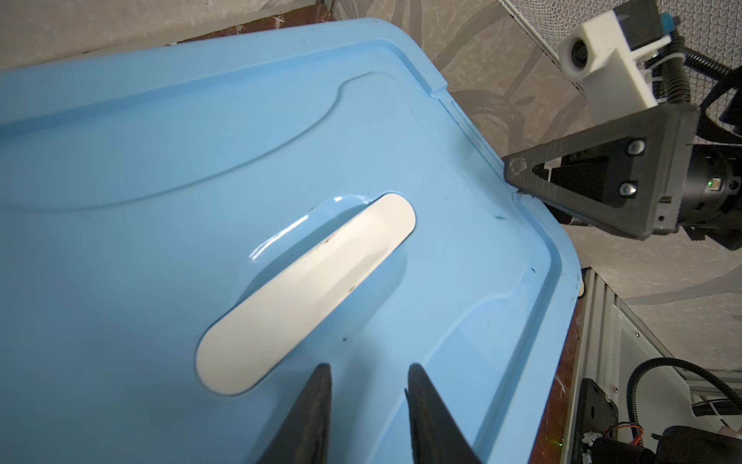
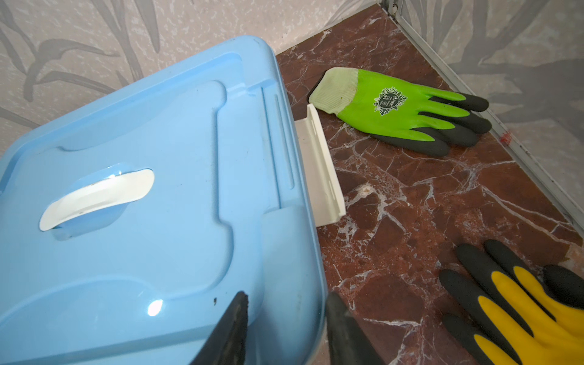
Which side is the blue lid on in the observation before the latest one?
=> Left.
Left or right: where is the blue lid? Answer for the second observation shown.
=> Left.
